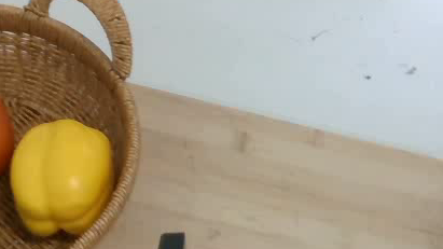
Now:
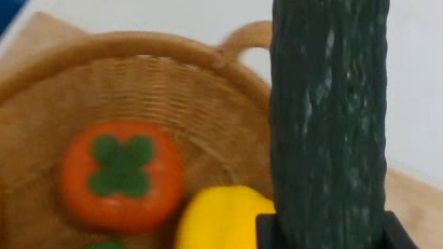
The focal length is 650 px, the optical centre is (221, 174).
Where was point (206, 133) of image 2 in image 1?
[38, 96]
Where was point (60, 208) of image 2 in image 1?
out of view
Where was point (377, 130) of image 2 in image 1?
moved
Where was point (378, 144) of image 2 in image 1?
moved
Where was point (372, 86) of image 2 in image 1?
moved
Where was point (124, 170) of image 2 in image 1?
out of view
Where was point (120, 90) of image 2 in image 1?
out of view
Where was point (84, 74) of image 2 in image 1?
out of view
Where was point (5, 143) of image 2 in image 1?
out of view
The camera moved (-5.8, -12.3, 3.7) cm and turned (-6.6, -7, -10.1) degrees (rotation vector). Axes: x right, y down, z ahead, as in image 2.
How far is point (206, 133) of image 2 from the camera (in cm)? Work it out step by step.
Match in image 1: (38, 96)
Lens distortion: small
With the camera's turn undone = (38, 96) rotated by (6.6, 7, 10.1) degrees = (141, -2)
Shift in y = -2 - 133 = -135 px
Pixels from centre = -2 - 174 = -176 px
Depth = (focal length * move down - pixels from centre * move ahead) / shift = (650 * (-12.3) - (-176) * 3.7) / (-135) = (-7995 - (-651.2)) / (-135) = -7343.8 / (-135) = 54.4 cm
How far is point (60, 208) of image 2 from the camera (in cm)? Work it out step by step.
Match in image 1: out of view, so can't triangulate
Depth ~ 51.3 cm
